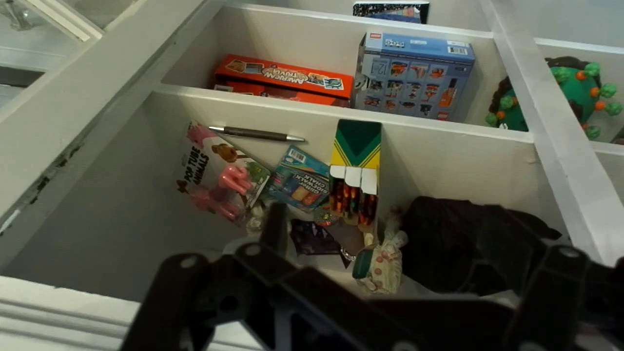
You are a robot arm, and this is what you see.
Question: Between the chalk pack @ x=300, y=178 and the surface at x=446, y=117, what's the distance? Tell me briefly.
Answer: roughly 35.4 cm

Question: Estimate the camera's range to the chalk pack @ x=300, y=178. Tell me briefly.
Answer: Close to 52.1 cm.

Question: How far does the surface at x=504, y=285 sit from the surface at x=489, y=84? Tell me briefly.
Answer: My estimate is 39.1 cm.

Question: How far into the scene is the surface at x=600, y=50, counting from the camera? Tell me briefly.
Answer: 62.7 cm, roughly.

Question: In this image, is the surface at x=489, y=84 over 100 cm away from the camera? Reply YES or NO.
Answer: NO

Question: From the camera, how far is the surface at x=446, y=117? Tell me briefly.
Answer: Somewhere near 70.3 cm.

